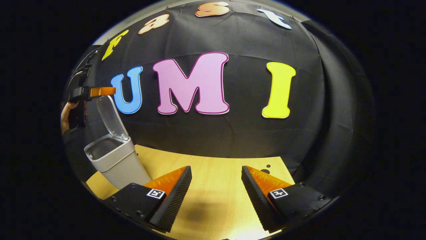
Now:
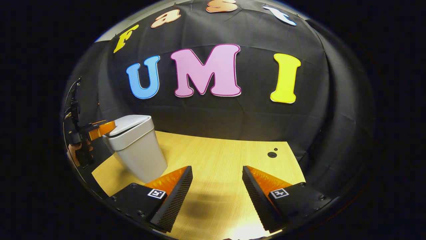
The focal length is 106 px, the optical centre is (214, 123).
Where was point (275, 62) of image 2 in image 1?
[268, 72]
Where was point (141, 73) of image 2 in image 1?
[124, 85]
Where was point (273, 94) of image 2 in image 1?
[265, 109]
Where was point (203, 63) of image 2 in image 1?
[186, 76]
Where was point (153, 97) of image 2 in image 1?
[137, 112]
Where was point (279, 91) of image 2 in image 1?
[271, 106]
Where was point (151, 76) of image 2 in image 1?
[134, 89]
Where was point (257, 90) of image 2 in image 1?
[247, 106]
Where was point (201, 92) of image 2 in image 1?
[185, 110]
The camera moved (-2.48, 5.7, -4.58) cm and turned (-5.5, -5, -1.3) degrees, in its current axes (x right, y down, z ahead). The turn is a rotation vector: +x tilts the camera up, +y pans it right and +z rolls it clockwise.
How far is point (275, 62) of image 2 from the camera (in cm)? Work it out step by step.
Same point in image 1: (268, 72)
Lens distortion: too large to triangulate
Depth ≈ 36.4 cm
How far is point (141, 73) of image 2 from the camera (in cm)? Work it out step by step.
Same point in image 1: (124, 85)
Lens distortion: too large to triangulate
Depth ≈ 49.8 cm
